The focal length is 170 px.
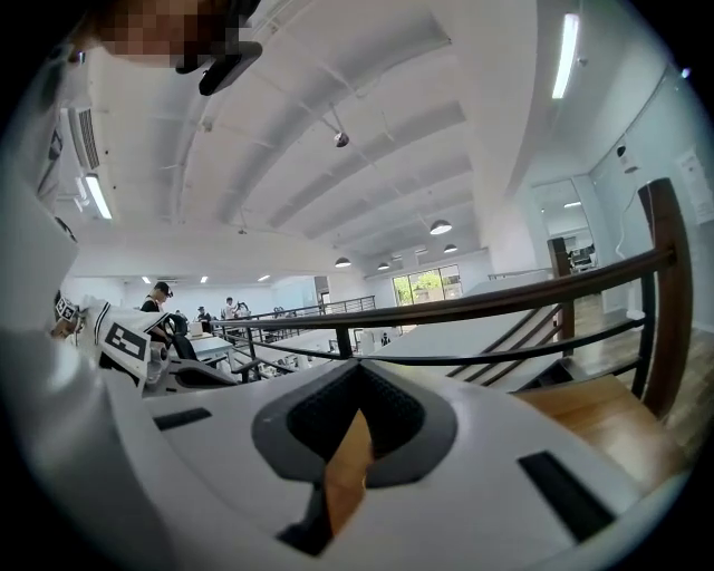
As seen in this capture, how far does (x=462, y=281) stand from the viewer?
5337 mm

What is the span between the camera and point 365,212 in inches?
197.46

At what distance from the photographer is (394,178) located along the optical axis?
12.686 ft

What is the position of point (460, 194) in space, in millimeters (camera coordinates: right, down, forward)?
(3100, -2596, 4418)

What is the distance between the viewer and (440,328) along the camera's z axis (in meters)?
1.981

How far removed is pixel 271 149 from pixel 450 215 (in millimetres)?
5627

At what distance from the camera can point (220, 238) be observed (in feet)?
14.273

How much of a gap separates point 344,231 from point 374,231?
111.8cm

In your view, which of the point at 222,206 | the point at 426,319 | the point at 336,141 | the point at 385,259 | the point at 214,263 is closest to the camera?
the point at 426,319

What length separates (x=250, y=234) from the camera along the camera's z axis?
502.0cm

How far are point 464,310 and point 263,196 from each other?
482.1cm

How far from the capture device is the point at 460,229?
551.1 cm

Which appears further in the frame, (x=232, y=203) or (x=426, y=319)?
(x=232, y=203)

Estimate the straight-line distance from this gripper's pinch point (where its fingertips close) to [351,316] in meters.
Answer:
0.701

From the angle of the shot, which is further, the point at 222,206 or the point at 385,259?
the point at 385,259

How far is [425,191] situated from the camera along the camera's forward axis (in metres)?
4.273

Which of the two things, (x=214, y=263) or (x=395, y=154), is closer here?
(x=395, y=154)

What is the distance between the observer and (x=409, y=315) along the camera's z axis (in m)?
0.632

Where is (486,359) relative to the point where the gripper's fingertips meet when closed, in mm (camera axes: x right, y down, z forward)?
(477, 245, 392)

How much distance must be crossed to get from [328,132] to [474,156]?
300.6 centimetres

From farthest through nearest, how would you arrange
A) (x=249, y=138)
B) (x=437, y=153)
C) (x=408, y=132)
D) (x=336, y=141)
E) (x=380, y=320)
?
(x=437, y=153) → (x=408, y=132) → (x=249, y=138) → (x=336, y=141) → (x=380, y=320)

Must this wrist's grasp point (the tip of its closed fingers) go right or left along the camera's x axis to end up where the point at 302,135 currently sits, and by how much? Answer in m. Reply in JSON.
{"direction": "left", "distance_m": 0.902}

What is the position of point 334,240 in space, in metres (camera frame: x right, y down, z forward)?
(-0.956, -1.471, 6.272)

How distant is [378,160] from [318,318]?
363.6cm

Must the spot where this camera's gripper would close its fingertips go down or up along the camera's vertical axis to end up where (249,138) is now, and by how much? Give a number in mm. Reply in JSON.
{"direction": "up", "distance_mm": 2500}

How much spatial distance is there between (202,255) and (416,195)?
6636mm

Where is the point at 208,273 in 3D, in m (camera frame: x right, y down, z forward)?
(-4.771, -0.162, 4.269)
